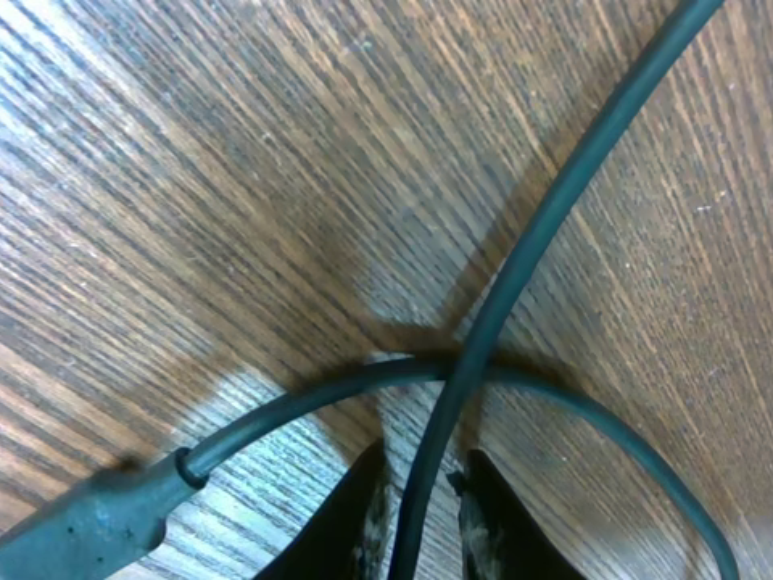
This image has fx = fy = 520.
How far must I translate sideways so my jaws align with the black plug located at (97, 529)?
left by 5.0 cm

